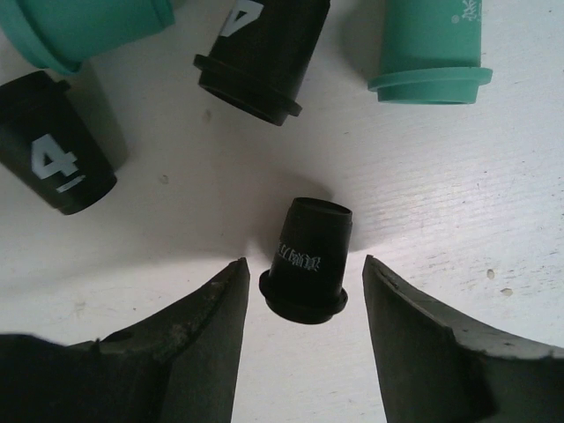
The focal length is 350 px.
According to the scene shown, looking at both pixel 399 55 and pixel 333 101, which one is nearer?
pixel 399 55

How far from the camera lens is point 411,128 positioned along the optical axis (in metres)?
0.132

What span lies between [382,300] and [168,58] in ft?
0.365

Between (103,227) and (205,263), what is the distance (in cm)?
4.7

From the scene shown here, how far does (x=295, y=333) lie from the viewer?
6.97 inches

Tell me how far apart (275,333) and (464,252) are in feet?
0.326

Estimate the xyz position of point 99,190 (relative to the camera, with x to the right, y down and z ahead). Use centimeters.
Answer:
(-6.7, -0.8, 12.5)

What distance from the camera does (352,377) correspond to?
19.0 cm

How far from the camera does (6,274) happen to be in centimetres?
16.2

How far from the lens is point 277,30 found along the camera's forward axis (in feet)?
0.311

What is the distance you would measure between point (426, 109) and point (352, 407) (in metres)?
0.170

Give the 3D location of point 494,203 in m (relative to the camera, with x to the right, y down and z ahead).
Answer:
(0.090, -0.004, 0.145)

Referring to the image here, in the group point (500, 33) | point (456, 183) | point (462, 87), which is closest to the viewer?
point (462, 87)

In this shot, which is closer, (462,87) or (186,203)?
(462,87)

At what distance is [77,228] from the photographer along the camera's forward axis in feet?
0.497

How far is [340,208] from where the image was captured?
0.141 m

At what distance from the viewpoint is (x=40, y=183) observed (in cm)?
11.4

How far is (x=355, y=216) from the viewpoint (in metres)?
0.149

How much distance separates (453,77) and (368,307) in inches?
3.34

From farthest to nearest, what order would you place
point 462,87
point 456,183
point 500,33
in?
point 456,183, point 500,33, point 462,87

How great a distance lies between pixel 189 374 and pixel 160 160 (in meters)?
0.092

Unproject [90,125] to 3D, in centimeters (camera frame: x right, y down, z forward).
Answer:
(-7.4, -3.4, 13.2)

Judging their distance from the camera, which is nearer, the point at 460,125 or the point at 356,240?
the point at 460,125
